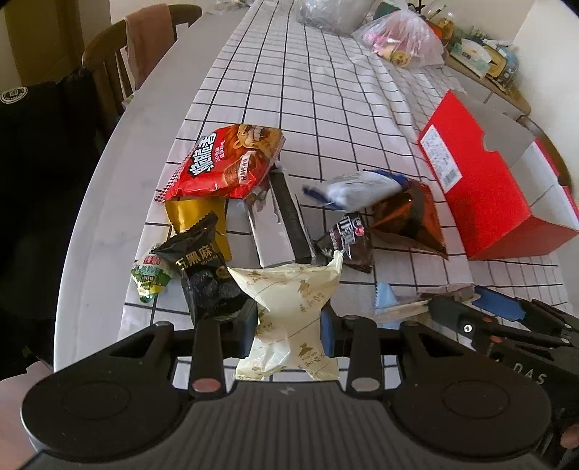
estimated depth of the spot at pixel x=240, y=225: 241 mm
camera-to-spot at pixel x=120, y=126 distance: 277 mm
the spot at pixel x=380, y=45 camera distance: 522 mm
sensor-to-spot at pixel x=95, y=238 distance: 206 mm
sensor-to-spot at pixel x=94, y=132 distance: 509 mm
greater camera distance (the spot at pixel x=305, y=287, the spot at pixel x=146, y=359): The spot at pixel x=305, y=287
